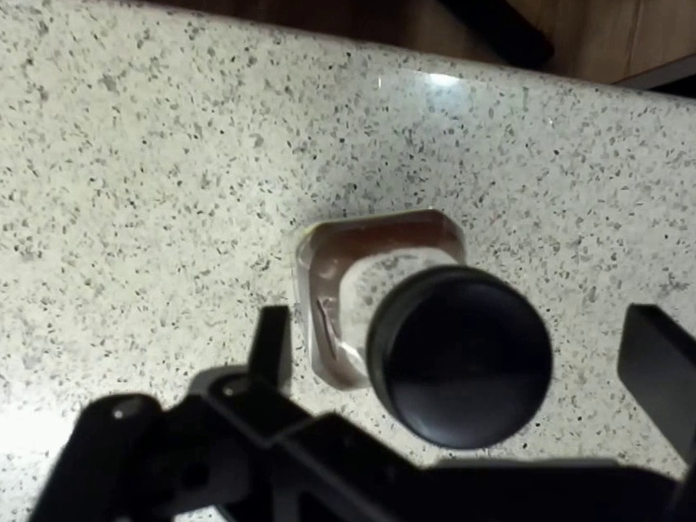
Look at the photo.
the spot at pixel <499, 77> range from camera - 35 centimeters.
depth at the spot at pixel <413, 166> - 35 centimeters.
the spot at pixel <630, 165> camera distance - 36 centimeters.
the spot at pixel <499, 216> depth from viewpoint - 36 centimeters.
